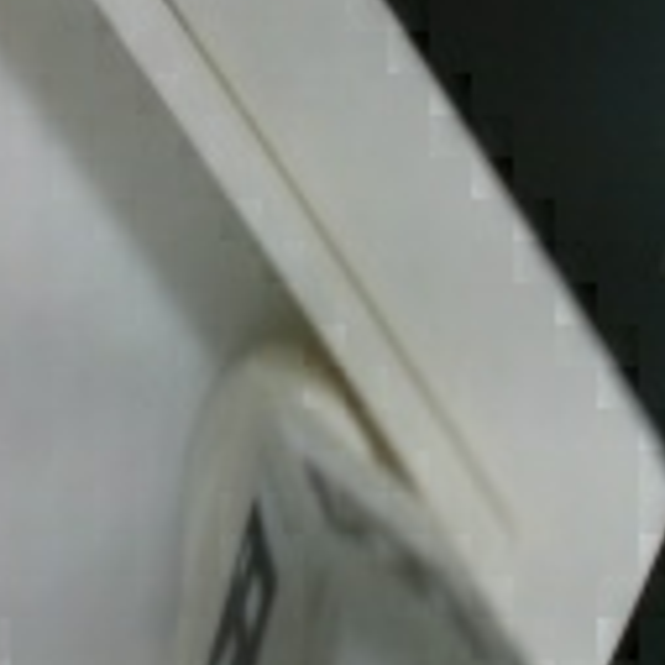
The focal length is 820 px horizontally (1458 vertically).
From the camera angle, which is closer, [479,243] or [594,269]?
[479,243]

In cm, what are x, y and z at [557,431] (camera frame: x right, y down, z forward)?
(3.5, 0.9, 13.4)

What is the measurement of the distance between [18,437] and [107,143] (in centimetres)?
3.4

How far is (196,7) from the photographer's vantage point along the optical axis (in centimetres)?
11.8

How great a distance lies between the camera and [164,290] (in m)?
0.148

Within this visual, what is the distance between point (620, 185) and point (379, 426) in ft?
0.209

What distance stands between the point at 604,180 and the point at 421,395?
55 mm

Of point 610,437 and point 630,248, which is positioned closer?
point 610,437

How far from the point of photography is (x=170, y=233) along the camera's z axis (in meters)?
0.148

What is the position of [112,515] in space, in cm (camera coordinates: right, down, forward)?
(-4.0, 1.9, 15.0)

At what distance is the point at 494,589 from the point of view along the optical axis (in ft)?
0.441

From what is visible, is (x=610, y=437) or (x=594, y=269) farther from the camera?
(x=594, y=269)

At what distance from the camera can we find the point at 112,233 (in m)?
0.146

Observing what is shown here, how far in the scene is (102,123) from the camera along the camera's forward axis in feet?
0.472

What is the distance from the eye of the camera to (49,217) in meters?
0.144

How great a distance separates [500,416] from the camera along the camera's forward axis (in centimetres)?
13.2

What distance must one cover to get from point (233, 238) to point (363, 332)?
0.110ft

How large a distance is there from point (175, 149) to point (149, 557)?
43 mm

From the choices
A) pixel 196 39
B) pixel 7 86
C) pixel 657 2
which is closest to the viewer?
pixel 196 39

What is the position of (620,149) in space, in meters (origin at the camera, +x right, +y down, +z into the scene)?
(0.055, -0.020, 0.163)

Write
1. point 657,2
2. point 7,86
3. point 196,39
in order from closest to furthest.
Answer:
point 196,39 → point 7,86 → point 657,2

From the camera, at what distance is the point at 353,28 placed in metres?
0.122
